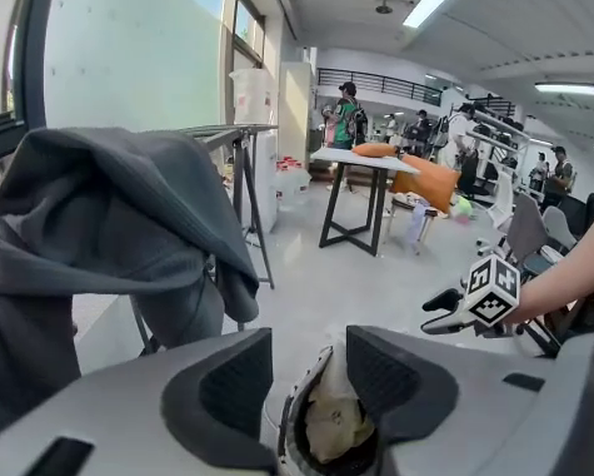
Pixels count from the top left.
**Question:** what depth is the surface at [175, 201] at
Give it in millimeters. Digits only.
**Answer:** 145

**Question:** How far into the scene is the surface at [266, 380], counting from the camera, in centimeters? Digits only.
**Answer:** 9.0

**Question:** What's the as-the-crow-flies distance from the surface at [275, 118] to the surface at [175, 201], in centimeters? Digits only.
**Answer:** 283.3

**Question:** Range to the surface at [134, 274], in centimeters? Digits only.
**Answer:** 11.6

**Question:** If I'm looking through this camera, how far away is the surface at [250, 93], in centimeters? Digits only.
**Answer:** 115.6

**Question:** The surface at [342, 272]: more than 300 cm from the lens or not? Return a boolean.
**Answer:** False

